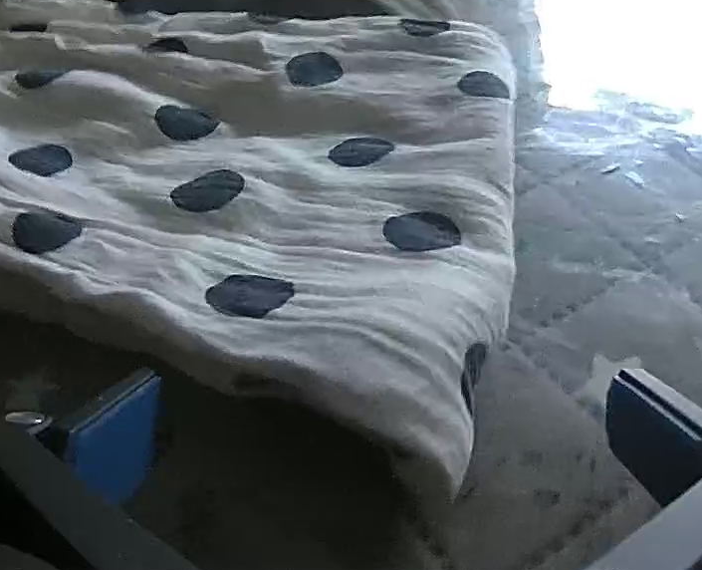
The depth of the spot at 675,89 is 32 centimetres.
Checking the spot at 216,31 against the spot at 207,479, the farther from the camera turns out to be the spot at 216,31.
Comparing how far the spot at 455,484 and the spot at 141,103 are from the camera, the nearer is the spot at 455,484.
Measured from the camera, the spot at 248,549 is 16 centimetres away.
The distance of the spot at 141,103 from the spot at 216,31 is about 6 centimetres.
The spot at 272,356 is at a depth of 15 centimetres.
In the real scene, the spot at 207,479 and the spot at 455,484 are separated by 7 centimetres, point to point.
